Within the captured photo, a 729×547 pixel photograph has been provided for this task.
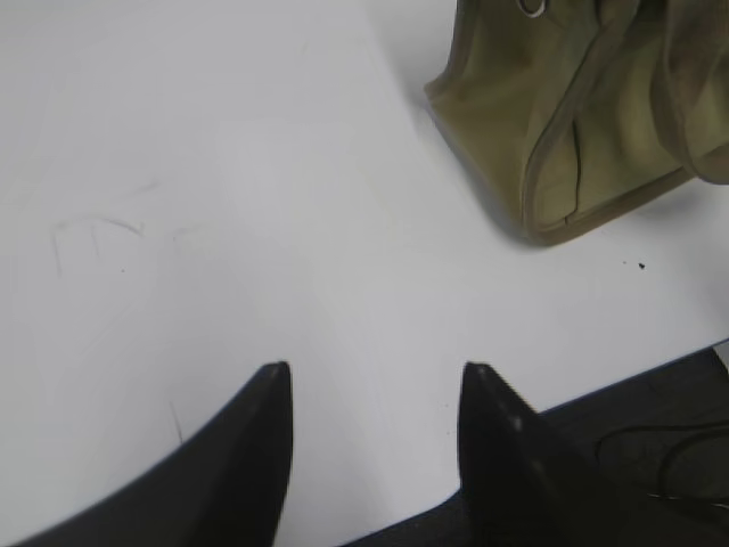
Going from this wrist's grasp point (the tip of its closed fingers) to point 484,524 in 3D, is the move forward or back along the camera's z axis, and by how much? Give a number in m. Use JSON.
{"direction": "back", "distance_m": 0.020}

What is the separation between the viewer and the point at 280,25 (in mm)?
484

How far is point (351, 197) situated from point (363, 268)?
2.26 inches

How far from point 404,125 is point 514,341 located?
0.604 ft

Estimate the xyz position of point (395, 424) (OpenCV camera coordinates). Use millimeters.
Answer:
(18, 100, 331)

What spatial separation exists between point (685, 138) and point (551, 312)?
12.7 centimetres

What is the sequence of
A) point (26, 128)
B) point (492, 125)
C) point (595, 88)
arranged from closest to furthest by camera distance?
point (595, 88)
point (492, 125)
point (26, 128)

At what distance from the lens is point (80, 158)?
42.4cm

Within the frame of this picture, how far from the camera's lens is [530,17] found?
1.018ft

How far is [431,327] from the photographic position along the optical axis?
35.8 centimetres

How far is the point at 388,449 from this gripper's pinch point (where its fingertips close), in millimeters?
219

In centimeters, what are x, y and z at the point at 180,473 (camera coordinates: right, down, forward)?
(-2.5, 3.0, 7.6)

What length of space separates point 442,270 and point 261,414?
291mm

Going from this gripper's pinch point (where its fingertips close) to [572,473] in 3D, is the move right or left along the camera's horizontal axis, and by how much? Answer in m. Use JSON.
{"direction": "right", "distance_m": 0.026}

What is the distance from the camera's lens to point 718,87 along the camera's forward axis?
284 mm

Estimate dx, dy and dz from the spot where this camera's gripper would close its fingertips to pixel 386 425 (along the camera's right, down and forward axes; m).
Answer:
(0.010, 0.065, 0.211)

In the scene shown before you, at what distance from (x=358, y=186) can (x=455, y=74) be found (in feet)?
0.333

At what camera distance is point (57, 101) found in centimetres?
45.1

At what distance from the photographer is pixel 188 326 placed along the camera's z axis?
1.190 feet

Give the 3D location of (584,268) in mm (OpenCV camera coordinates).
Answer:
(146, 9, 374)

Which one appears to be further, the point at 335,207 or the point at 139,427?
the point at 335,207

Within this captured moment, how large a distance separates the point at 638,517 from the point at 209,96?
44.3 cm

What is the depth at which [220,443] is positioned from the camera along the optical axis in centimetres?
8.5

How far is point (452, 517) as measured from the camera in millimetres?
308

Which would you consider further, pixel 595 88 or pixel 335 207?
pixel 335 207

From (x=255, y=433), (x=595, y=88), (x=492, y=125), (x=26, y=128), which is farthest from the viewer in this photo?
(x=26, y=128)
